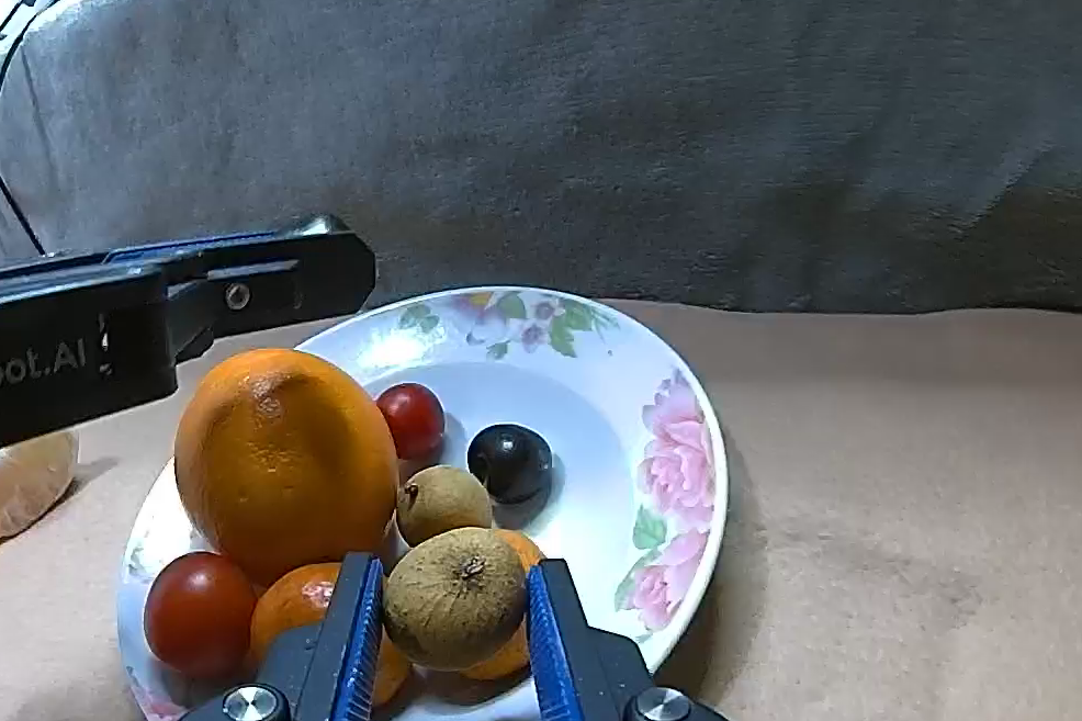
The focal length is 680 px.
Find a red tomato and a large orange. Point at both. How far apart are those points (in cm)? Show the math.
Red tomato: pixel (201, 601), depth ≈ 15.3 cm
Large orange: pixel (286, 472), depth ≈ 16.3 cm
Offset in the image plane ≈ 3.8 cm
Depth offset = 16.3 - 15.3 = 1.0 cm
Straight-line distance = √(offset in the image plane² + depth offset²) = √(3.8² + 1.0²) = 3.9 cm
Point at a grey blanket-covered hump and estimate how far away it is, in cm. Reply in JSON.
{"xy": [768, 52], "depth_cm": 17.0}
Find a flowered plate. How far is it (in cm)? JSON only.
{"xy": [634, 511], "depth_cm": 16.6}
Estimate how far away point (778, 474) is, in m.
0.18
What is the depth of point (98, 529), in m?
0.25
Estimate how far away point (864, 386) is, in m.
0.19
